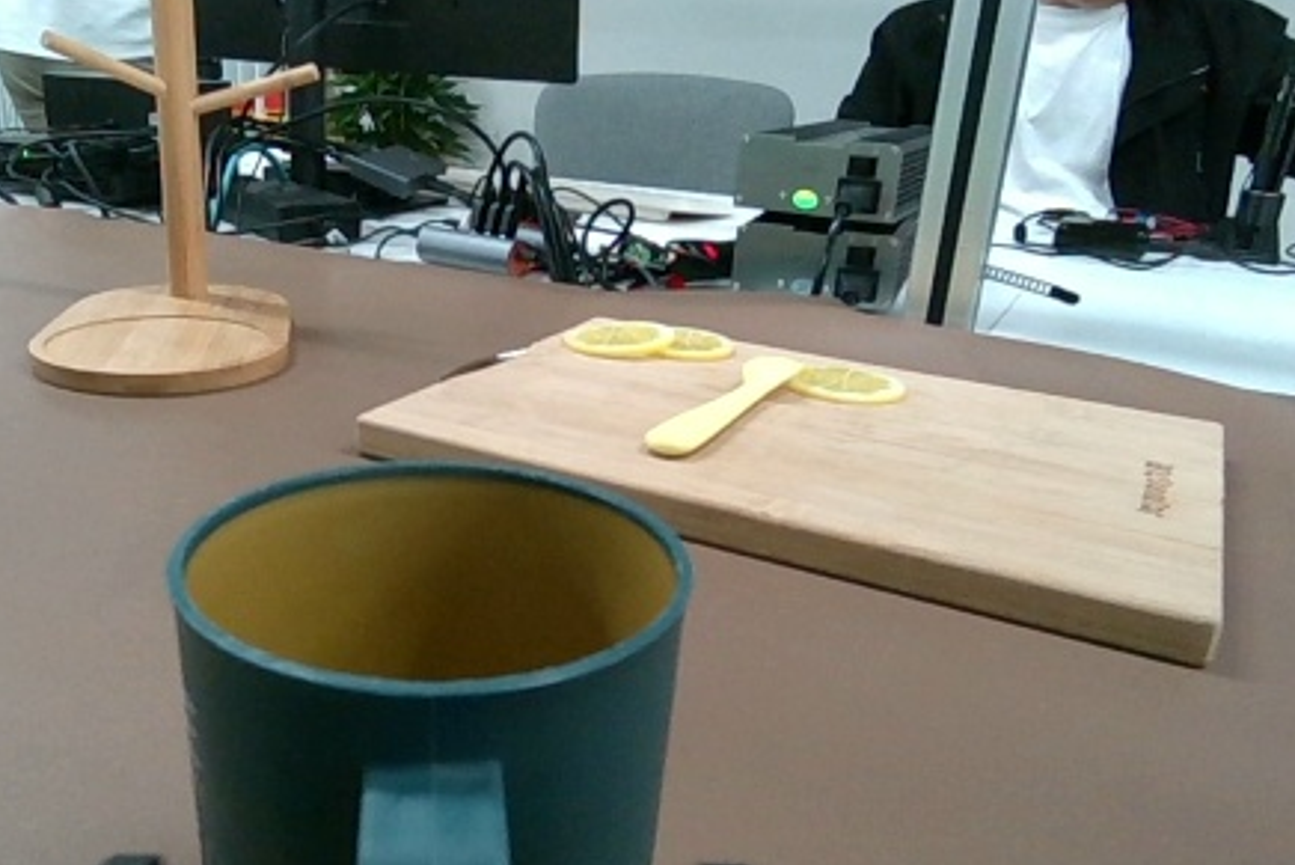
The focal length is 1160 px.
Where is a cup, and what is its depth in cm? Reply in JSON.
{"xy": [429, 646], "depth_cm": 22.9}
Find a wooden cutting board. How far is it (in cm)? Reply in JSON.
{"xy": [1058, 512], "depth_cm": 42.5}
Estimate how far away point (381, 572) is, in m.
0.223
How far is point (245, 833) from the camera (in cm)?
16.6
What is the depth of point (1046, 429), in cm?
52.2
